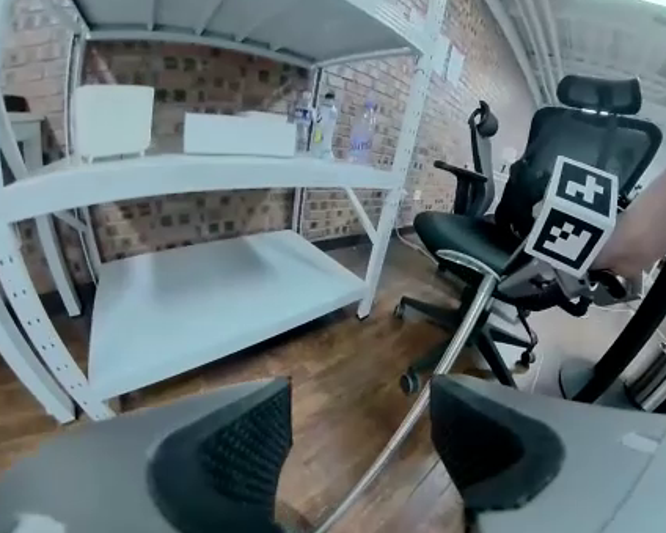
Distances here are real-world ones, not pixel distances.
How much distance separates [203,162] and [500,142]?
3.633m

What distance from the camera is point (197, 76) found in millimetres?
688

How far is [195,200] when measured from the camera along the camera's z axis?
0.932 meters

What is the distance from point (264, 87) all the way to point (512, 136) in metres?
3.824

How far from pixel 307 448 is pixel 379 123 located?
160.1 cm

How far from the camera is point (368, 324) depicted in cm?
97.8

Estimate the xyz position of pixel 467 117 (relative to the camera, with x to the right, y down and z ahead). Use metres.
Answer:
(1.256, -1.452, 1.822)

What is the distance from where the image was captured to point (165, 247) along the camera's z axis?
36.54 inches

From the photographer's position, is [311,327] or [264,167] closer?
[264,167]

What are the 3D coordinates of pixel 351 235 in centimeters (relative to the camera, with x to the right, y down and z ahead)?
(12.4, -22.1, 164.2)

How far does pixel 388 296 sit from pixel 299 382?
0.662 metres

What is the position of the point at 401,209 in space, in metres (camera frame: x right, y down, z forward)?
(0.561, -0.473, 1.873)

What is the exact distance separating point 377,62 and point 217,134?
1.185 meters

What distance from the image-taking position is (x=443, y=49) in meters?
1.242

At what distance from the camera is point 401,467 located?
0.487 metres

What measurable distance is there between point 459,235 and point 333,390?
0.610 meters

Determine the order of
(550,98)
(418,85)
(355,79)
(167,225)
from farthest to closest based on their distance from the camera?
(550,98) → (355,79) → (167,225) → (418,85)

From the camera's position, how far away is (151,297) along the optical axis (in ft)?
2.171

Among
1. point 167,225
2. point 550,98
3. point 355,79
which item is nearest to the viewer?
point 167,225

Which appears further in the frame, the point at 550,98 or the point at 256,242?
the point at 550,98

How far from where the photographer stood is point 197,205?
0.945 metres

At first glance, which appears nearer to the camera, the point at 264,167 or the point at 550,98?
the point at 264,167

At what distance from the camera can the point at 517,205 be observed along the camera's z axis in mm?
681
